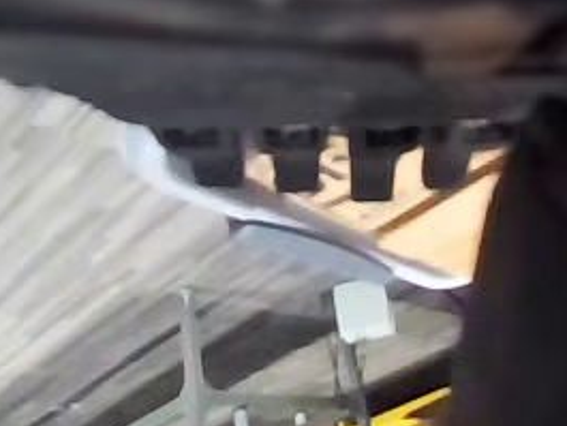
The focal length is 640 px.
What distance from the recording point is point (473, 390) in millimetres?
60

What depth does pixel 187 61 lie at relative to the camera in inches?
2.46

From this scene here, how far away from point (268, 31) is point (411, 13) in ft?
0.041

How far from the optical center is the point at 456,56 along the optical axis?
58 millimetres

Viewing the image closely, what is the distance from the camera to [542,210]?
5.4 centimetres

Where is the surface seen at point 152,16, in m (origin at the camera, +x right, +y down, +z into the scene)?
(-0.011, -0.017, 0.055)

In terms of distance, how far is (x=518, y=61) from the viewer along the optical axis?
59 mm

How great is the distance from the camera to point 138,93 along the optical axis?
7.1cm

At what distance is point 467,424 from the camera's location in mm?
61

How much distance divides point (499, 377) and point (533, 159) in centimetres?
2.0

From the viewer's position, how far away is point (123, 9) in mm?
55

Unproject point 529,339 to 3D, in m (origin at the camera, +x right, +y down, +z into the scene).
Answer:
(0.022, 0.011, 0.054)

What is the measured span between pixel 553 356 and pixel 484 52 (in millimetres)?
28

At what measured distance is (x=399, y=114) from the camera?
71 millimetres

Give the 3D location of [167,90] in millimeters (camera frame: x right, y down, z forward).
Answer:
(-12, -13, 70)
